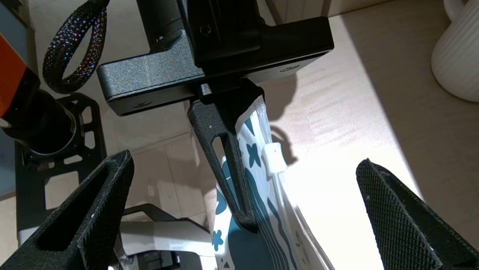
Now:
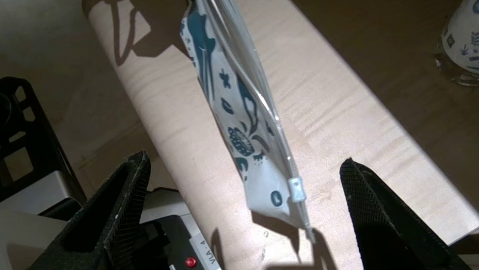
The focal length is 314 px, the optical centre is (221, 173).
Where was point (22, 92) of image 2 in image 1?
[89, 114]
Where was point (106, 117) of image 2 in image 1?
[153, 120]
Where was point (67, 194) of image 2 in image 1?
hidden
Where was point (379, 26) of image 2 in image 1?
out of view
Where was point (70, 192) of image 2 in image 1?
hidden
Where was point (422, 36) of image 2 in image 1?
out of view
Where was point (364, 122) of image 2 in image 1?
out of view
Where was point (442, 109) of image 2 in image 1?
out of view
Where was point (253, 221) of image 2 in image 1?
out of view
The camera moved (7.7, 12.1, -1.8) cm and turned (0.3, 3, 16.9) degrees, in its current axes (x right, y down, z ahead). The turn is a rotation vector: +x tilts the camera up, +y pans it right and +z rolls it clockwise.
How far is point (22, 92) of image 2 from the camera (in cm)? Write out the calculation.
Same point in image 1: (89, 114)
Lens distortion: small
With the camera's turn undone = (89, 114) rotated by (-0.3, -3, -16.9) degrees = (58, 159)
Parallax in y = 159 - 92 = 67 px
Pixels from centre = 159 - 173 = -14 px
Depth = (focal length · move down - pixels from centre · move ahead) / parallax = (314 · 12.1 - (-14) · (-1.8)) / 67 = (3799.4 - 25.2) / 67 = 3774.2 / 67 = 56.3 cm
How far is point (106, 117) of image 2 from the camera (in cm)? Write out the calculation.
Same point in image 1: (153, 120)
Lens distortion: small
With the camera's turn undone = (153, 120) rotated by (-0.3, -3, -16.9) degrees = (123, 146)
Parallax in y = 146 - 117 = 29 px
Pixels from centre = 146 - 173 = -27 px
Depth = (focal length · move down - pixels from centre · move ahead) / parallax = (314 · 12.1 - (-27) · (-1.8)) / 29 = (3799.4 - 48.6) / 29 = 3750.8 / 29 = 129.3 cm
